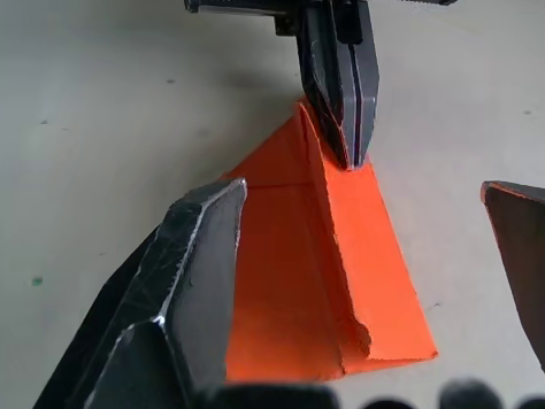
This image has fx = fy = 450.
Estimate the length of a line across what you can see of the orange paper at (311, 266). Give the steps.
Actual size ~ 10.5 cm
Opposite edges: (282, 125), (335, 379)
Size in the image = sqrt((335 - 282)**2 + (379 - 125)**2) = 259 px
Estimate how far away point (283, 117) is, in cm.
21.8
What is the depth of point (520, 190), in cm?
9.1
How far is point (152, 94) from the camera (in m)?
0.207
